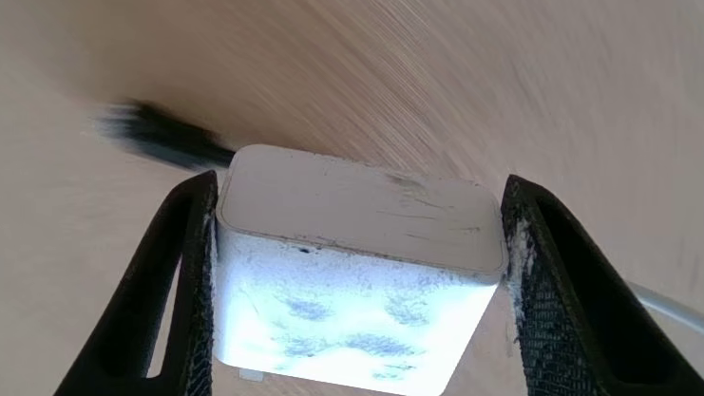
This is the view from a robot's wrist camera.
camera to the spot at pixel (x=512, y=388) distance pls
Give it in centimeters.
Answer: 17.3 cm.
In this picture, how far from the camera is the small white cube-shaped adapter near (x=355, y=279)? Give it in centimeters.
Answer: 11.6 cm.
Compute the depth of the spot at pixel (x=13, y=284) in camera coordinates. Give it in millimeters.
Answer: 237 mm.
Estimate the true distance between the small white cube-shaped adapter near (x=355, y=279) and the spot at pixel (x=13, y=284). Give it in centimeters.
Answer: 18.4 cm.
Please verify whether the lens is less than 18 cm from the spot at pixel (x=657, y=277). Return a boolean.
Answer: True
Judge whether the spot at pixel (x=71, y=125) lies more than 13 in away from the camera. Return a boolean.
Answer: False
